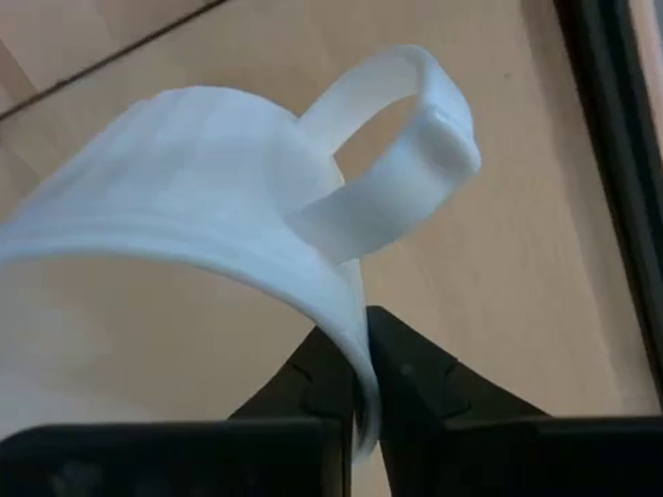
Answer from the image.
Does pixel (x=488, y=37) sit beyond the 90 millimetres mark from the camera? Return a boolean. True
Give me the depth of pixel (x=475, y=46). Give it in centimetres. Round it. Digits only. 17
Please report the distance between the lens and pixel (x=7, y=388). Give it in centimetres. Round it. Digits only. 10
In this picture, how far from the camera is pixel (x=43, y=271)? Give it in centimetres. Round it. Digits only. 10
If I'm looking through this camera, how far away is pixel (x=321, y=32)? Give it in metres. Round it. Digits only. 0.16
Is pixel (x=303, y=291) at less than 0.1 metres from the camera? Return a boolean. True
